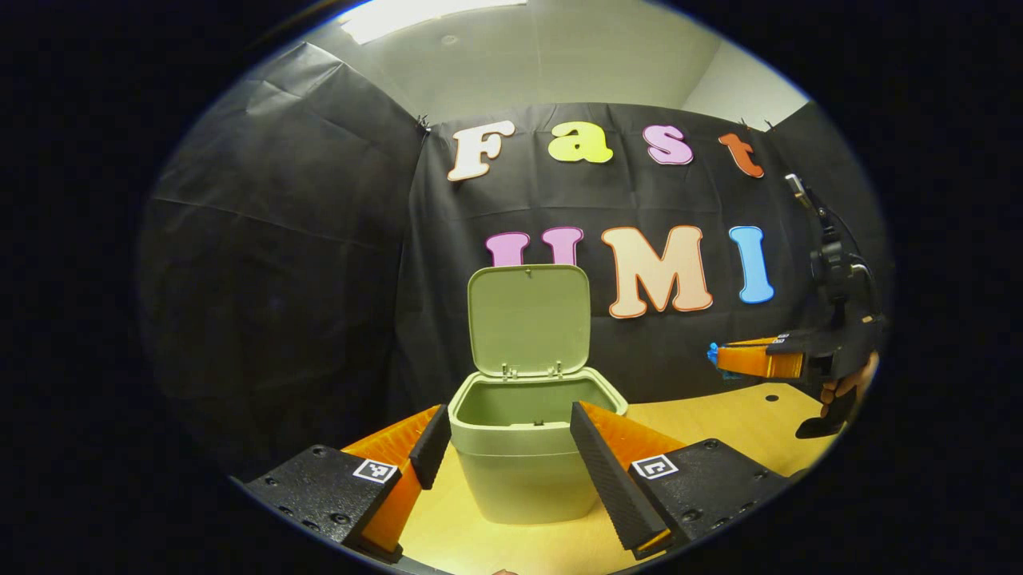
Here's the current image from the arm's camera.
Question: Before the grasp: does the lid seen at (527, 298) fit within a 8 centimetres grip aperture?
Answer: no

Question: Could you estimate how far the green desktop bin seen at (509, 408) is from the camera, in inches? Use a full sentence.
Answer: The green desktop bin seen at (509, 408) is at a depth of 15.8 inches.

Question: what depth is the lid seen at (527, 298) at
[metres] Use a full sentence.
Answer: The lid seen at (527, 298) has a depth from the camera of 0.386 metres.

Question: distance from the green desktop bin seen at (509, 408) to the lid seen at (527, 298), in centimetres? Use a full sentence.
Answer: The straight-line distance between the green desktop bin seen at (509, 408) and the lid seen at (527, 298) is 22.1 centimetres.

